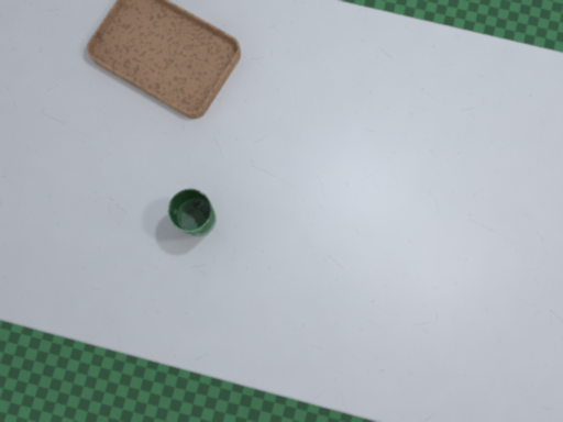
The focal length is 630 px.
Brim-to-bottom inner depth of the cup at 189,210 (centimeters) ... 6
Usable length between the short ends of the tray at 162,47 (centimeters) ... 17
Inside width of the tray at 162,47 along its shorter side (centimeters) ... 11
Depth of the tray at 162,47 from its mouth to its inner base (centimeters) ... 2
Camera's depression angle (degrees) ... 80
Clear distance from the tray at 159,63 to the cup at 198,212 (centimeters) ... 11
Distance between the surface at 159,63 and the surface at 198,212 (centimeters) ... 20
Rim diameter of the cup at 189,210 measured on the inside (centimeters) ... 5
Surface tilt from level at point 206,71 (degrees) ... 0
